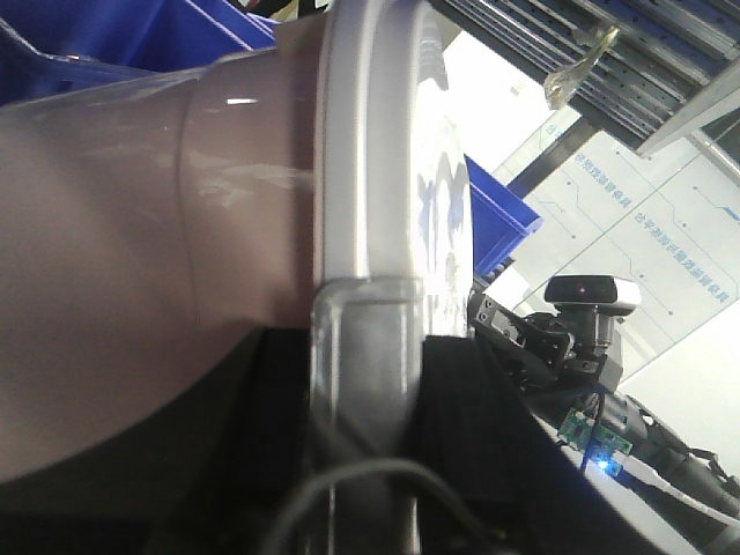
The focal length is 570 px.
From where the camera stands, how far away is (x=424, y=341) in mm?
102

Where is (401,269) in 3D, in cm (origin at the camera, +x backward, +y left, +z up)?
(-10.1, -0.8, -0.3)

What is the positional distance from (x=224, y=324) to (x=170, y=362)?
19 millimetres

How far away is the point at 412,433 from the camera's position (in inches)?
3.77

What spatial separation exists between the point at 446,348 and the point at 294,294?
0.034m

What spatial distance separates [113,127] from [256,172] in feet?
0.143

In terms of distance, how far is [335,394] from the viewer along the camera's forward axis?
0.094m

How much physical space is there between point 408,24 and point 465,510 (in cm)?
8.8

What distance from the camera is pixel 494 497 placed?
7.2 centimetres

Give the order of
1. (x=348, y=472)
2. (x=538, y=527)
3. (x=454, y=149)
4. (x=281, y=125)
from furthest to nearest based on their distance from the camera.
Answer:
(x=454, y=149) > (x=281, y=125) > (x=348, y=472) > (x=538, y=527)

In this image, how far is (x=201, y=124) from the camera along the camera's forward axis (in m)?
0.129

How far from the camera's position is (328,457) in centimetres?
9.4

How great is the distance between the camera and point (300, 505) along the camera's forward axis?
84 mm

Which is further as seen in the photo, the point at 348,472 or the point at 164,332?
the point at 164,332

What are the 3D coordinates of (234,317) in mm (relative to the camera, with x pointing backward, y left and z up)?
(-125, 27, -14)

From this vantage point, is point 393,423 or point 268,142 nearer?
point 393,423

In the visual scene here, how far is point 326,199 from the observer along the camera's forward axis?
0.104 m

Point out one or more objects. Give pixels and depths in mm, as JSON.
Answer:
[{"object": "grey clasp", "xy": [360, 334], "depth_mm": 96}]
